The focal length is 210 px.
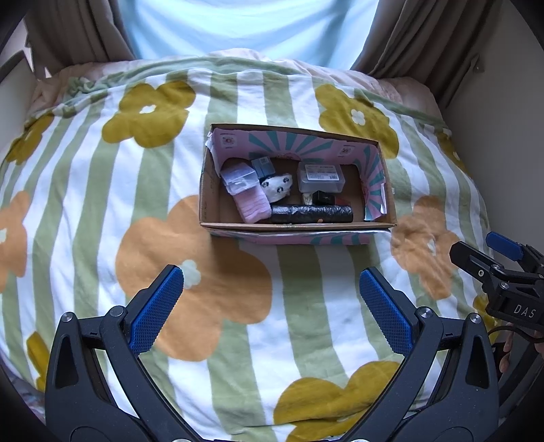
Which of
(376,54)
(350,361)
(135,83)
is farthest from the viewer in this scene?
(376,54)

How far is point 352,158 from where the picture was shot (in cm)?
40.1

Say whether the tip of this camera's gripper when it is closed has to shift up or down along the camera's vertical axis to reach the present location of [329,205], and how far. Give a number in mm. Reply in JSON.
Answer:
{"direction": "up", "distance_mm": 43}

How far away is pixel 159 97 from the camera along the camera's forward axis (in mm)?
413

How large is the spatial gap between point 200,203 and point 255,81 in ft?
1.25

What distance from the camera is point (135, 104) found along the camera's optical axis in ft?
1.29

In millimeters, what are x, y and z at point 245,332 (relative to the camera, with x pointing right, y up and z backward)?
(-40, -186, -281)

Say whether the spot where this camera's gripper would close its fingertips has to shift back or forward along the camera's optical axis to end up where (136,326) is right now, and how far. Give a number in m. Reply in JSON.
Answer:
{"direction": "back", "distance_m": 0.070}

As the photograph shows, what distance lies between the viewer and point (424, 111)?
0.59m

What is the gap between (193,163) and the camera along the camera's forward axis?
1.249 ft

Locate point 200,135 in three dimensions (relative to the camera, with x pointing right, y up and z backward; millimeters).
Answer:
(-148, 155, -396)

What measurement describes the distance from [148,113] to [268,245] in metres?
0.40

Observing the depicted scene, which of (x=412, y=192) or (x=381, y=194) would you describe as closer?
(x=381, y=194)

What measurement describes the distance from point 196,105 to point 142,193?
0.786 feet

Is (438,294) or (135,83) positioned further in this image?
(135,83)

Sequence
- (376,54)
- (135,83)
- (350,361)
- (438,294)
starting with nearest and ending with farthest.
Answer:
(350,361)
(438,294)
(135,83)
(376,54)

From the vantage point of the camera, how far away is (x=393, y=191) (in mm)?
400

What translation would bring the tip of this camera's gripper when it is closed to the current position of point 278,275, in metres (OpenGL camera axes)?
(0.010, -0.069, -0.195)

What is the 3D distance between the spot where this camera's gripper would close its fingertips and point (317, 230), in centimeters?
17.3

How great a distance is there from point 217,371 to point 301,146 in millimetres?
401

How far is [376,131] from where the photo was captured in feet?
1.53

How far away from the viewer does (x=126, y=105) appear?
0.39m

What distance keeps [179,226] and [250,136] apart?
19.2cm

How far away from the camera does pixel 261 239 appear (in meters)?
0.32

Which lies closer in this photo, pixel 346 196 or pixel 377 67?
pixel 346 196

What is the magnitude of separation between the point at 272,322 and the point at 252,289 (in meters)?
0.06

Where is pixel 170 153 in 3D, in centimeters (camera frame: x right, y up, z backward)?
(-20.2, 11.2, -37.2)
